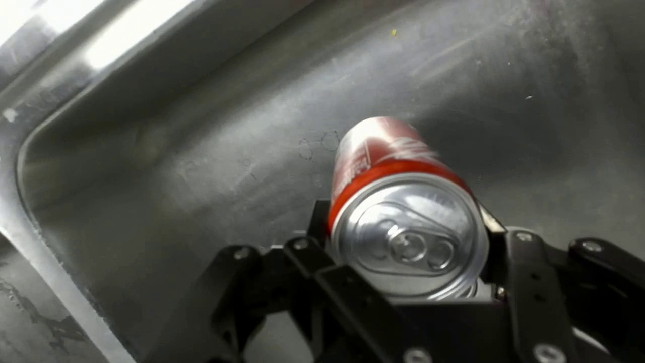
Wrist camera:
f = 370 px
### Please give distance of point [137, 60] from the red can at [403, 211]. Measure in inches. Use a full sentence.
The Euclidean distance from point [137, 60] to the red can at [403, 211] measures 5.8in.

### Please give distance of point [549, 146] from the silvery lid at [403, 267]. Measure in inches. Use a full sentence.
The Euclidean distance from point [549, 146] to the silvery lid at [403, 267] measures 7.5in.

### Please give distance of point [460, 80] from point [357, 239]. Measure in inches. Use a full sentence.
The Euclidean distance from point [460, 80] to point [357, 239] measures 7.0in.

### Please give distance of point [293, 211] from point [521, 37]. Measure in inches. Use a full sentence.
The Euclidean distance from point [293, 211] to point [521, 37] measures 8.4in.

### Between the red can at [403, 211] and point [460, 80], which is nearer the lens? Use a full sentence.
The nearer to the camera, of point [460, 80] and the red can at [403, 211], is the red can at [403, 211].

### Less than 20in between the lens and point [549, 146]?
Yes

